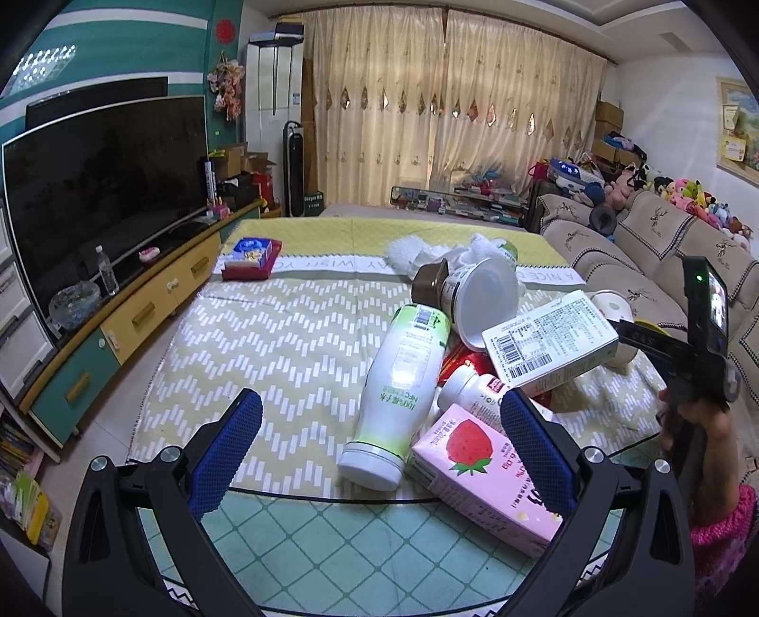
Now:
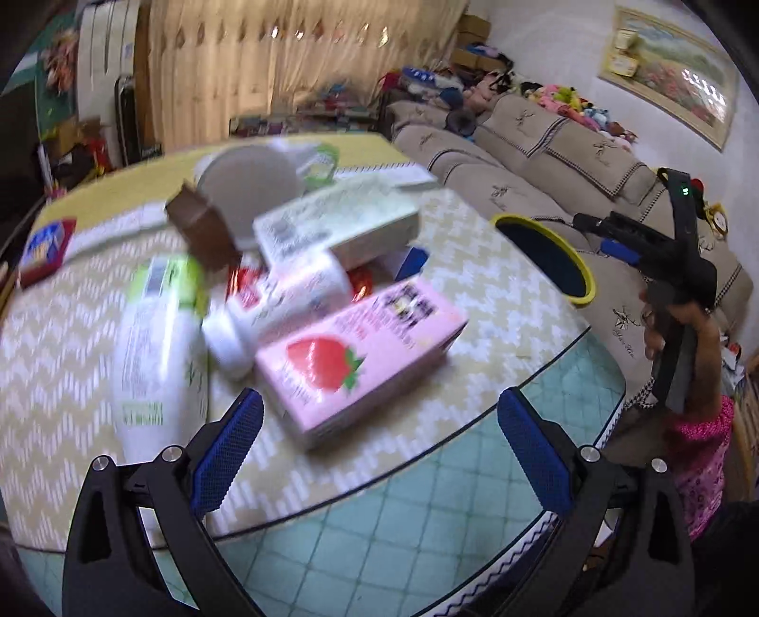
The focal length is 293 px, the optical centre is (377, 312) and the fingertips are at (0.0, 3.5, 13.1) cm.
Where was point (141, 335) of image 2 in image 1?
[407, 351]
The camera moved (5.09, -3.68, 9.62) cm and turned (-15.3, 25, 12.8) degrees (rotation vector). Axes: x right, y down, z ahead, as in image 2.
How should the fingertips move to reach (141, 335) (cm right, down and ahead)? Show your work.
In image 1: (407, 351)
Lens distortion: too large to triangulate
Depth ≈ 12.0 cm
Right of the camera ≈ -12.8 cm
Down from the camera ≈ 1.2 cm
From the fingertips = (right, down, depth) − fingertips = (-12.8, 1.2, 12.0) − (0.0, 3.5, 13.1) = (-12.8, -2.3, -1.1) cm
Is that point where the fingertips would close? no
